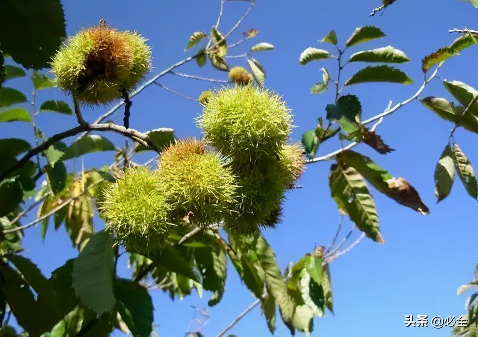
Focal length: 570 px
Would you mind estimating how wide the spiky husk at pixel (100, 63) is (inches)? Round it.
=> 3
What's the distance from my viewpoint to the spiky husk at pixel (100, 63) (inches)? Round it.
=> 20
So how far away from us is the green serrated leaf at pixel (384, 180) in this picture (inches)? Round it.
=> 18
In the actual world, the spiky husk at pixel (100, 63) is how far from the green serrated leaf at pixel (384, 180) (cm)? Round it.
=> 26
